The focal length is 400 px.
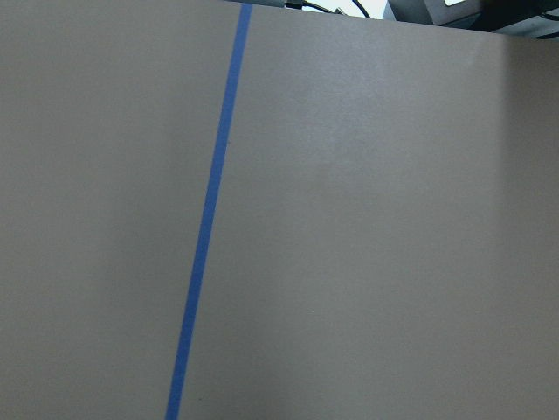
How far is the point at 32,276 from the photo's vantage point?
1.113 ft

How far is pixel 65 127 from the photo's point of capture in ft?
1.160

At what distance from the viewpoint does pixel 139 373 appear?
0.330 meters

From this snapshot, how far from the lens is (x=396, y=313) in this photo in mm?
334

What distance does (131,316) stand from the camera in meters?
0.335

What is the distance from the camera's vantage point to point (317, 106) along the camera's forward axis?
1.161ft

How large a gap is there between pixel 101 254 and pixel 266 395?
0.592 ft

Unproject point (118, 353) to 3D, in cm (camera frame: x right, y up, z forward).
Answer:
(-13.3, -12.0, 33.1)

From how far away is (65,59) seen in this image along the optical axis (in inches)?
14.18

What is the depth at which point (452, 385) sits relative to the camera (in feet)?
1.074

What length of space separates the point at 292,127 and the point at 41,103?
0.223m

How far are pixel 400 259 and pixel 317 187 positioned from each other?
9.2cm

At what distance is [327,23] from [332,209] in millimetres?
168

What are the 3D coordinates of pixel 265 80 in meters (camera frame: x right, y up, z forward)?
(-0.013, 0.113, 0.356)

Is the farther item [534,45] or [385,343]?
[534,45]

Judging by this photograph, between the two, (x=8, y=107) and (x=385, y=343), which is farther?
(x=8, y=107)

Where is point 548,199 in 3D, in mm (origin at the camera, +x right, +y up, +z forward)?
(230, 8, 344)

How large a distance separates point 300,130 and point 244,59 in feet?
0.270

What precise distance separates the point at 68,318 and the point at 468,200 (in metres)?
0.351

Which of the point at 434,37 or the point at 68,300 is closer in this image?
the point at 68,300

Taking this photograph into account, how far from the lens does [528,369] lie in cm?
32.8
